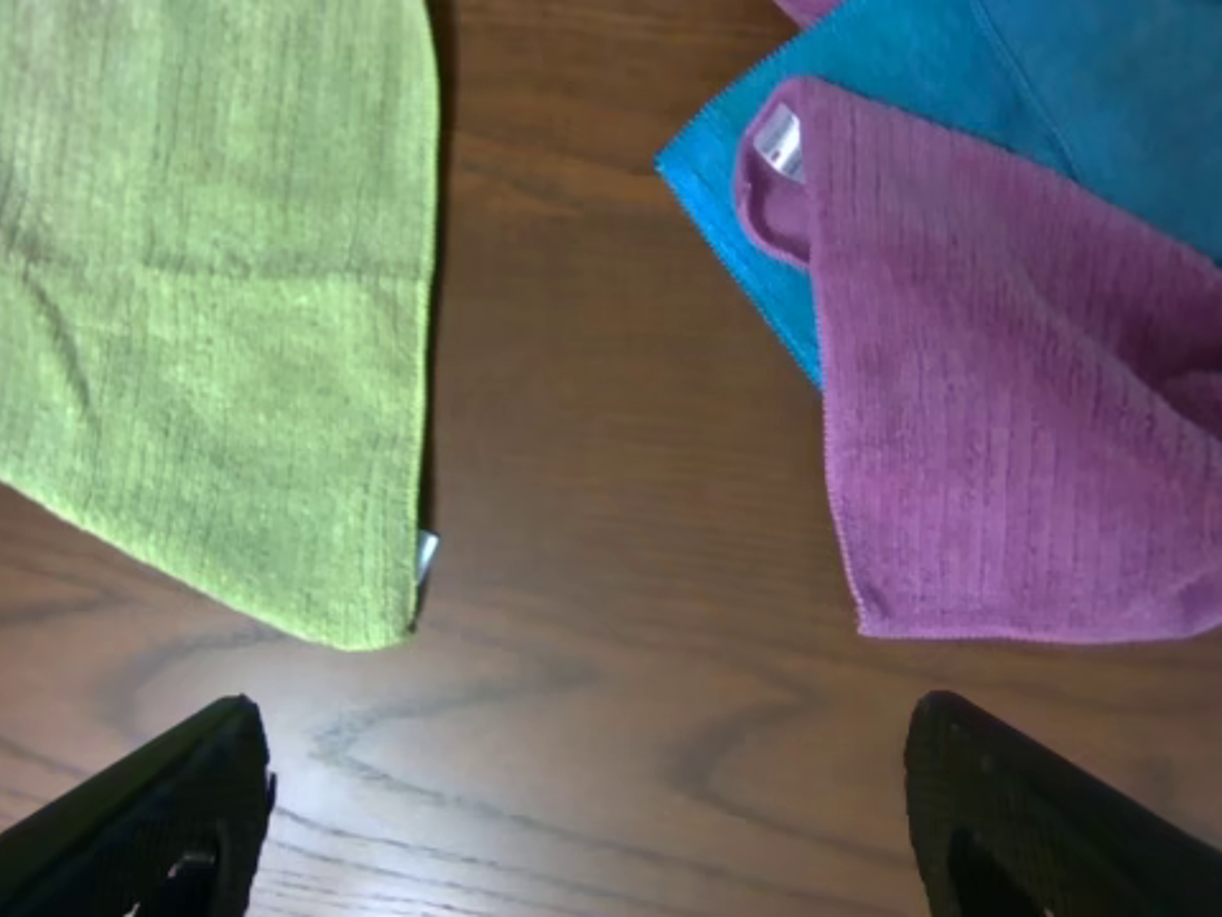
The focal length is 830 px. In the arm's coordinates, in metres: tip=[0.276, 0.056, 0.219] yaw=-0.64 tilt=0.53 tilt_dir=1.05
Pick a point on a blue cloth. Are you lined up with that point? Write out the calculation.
Blue cloth: pixel (1207, 105)
Spot straight below the gripper: (620, 603)
Offset right in the image: about 0.203 m
Offset up in the image: about 0.173 m
Image right, in the arm's axes = (cos(yaw), sin(yaw)) = (cos(-0.64), sin(-0.64)) = (0.802, -0.597)
Image up, in the arm's axes = (-sin(yaw), cos(yaw)) = (0.597, 0.802)
Move = offset right * image right + offset up * image up = 0.203 * (0.802, -0.597) + 0.173 * (0.597, 0.802) = (0.266, 0.018) m
Goal = tip + move = (0.276, 0.056) + (0.266, 0.018) = (0.542, 0.074) m
Distance to move = sqrt(0.266^2 + 0.018^2) = 0.267 m
Lined up (within 0.02 m)? 0.267 >= 0.02, so no
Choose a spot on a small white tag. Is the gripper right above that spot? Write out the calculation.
Small white tag: pixel (777, 141)
Spot straight below the gripper: (620, 603)
Offset right in the image: about 0.060 m
Offset up in the image: about 0.174 m
Image right, in the arm's axes = (cos(yaw), sin(yaw)) = (cos(-0.64), sin(-0.64)) = (0.802, -0.597)
Image up, in the arm's axes = (-sin(yaw), cos(yaw)) = (0.597, 0.802)
Move = offset right * image right + offset up * image up = 0.060 * (0.802, -0.597) + 0.174 * (0.597, 0.802) = (0.152, 0.104) m
Goal = tip + move = (0.276, 0.056) + (0.152, 0.104) = (0.428, 0.160) m
Distance to move = sqrt(0.152^2 + 0.104^2) = 0.184 m
Lined up (within 0.02 m)? 0.184 >= 0.02, so no
